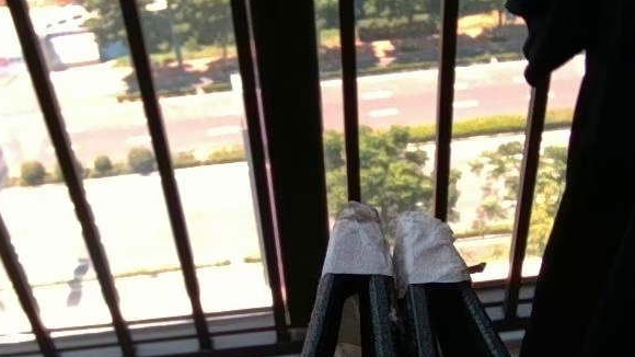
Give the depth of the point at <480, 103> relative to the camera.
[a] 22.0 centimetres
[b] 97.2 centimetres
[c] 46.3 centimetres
[b] 97.2 centimetres
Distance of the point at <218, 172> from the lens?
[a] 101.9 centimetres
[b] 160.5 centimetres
[a] 101.9 centimetres
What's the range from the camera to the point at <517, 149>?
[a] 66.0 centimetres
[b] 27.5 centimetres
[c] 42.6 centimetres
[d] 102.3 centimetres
[d] 102.3 centimetres
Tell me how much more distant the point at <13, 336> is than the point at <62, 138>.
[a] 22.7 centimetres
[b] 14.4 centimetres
[a] 22.7 centimetres
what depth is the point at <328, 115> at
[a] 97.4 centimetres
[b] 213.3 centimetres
[a] 97.4 centimetres
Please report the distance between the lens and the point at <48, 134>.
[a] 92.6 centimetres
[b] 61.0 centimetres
[a] 92.6 centimetres
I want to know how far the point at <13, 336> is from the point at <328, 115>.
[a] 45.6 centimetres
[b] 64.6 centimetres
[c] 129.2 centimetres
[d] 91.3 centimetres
[b] 64.6 centimetres
